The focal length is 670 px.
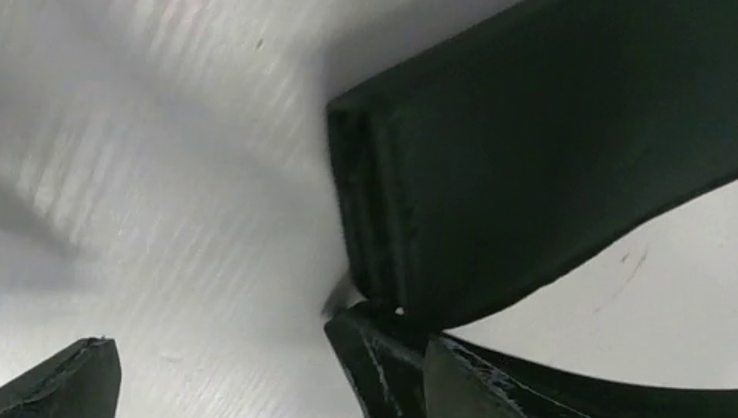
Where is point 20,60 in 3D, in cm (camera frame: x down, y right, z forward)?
(-3.0, -7.1, 12.9)

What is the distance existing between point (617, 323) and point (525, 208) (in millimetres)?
178

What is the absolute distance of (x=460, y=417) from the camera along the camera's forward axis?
0.120m

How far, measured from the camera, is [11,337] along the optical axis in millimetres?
157

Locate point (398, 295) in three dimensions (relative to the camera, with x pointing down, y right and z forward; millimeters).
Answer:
(27, 8, 212)

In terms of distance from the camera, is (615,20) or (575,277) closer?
(615,20)

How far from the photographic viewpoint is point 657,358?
0.439 metres

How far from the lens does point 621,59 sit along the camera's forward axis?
0.220m

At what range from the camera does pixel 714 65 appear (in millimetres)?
247

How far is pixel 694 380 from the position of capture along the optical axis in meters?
0.509

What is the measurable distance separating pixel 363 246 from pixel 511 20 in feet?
0.244

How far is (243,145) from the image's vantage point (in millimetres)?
172

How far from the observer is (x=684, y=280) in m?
0.391

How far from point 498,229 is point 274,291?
7.6cm

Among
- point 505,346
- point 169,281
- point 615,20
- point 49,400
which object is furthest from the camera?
point 505,346

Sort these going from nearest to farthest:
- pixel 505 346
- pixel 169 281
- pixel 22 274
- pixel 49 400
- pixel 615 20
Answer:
pixel 49 400 < pixel 22 274 < pixel 169 281 < pixel 615 20 < pixel 505 346

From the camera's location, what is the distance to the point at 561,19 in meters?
0.198

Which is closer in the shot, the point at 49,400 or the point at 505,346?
the point at 49,400

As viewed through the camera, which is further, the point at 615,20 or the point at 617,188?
the point at 617,188

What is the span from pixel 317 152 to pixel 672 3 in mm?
119

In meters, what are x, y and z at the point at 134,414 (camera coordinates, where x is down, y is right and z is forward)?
(0.064, -0.074, 0.196)

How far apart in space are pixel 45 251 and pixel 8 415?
0.241ft

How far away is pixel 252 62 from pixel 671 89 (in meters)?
0.149
